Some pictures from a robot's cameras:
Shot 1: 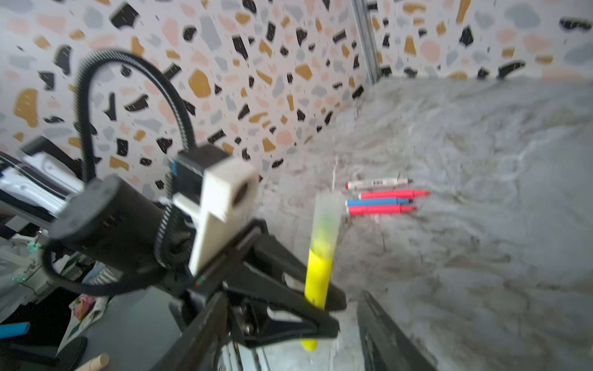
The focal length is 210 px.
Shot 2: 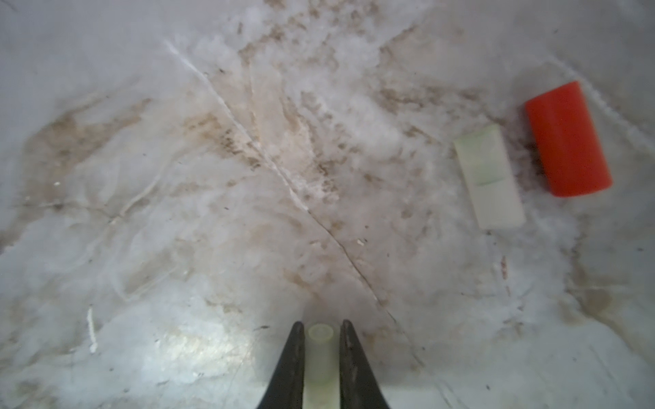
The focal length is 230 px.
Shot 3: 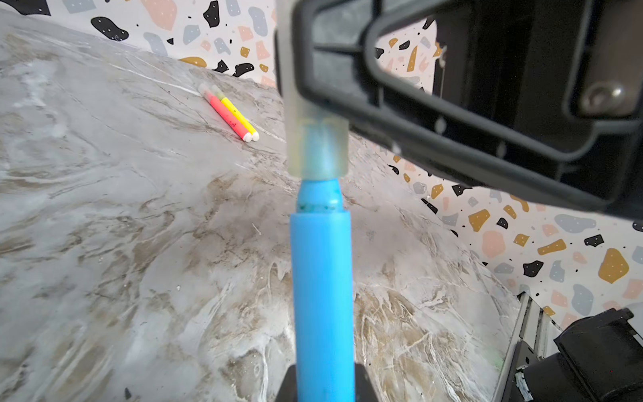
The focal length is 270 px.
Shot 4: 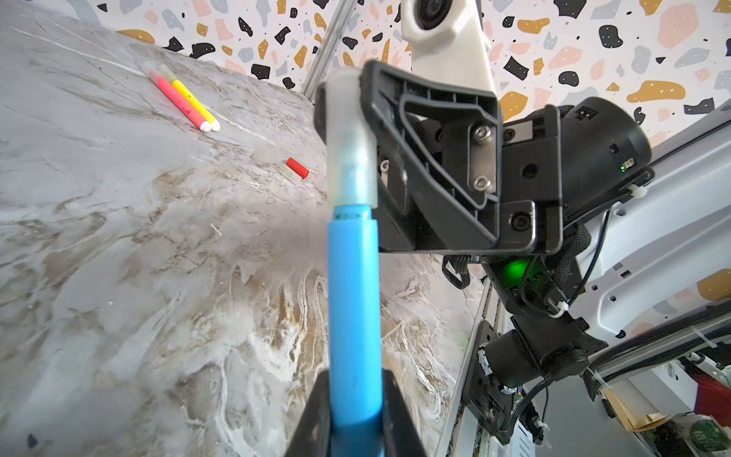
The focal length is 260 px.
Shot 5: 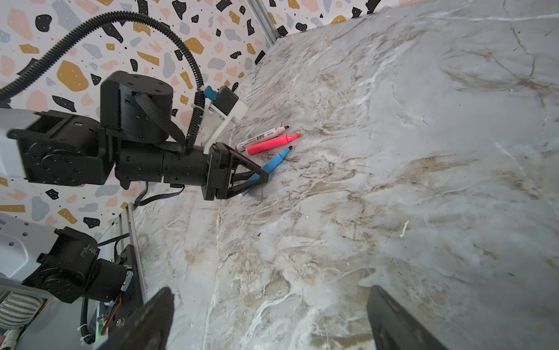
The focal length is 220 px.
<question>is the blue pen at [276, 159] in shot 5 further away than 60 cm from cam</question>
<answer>nope</answer>
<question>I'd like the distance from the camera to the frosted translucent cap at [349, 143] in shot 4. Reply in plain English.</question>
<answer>It's roughly 7.5 cm from the lens.</answer>
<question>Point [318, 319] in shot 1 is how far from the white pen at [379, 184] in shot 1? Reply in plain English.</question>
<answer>Looks like 33.9 cm.</answer>
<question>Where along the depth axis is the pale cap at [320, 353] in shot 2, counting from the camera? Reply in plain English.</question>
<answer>Maybe 9.7 cm.</answer>
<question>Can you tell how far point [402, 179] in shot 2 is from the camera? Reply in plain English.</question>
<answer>9.6 cm, roughly.</answer>
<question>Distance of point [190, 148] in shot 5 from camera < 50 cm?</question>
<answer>yep</answer>
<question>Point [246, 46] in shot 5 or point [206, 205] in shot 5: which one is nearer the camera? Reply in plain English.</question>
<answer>Point [206, 205] in shot 5 is the nearer one.</answer>
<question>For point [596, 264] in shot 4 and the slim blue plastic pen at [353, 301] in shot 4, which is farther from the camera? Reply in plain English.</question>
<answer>Looks like point [596, 264] in shot 4.</answer>
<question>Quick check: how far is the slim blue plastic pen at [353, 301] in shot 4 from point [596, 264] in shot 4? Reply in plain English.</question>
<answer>About 24.5 cm apart.</answer>
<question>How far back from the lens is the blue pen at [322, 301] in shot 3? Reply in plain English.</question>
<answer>6.4 cm.</answer>
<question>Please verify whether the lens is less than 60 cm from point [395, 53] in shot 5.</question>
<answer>yep</answer>
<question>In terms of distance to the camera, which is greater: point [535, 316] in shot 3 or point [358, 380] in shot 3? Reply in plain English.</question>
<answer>point [535, 316] in shot 3</answer>
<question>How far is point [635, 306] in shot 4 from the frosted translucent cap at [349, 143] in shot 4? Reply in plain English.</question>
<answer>About 36.6 cm.</answer>
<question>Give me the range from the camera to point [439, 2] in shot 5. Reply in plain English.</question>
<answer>The depth is 38.5 cm.</answer>
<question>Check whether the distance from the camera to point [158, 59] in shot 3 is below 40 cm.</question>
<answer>nope</answer>
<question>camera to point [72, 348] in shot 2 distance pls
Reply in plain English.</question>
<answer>9.8 cm, roughly.</answer>
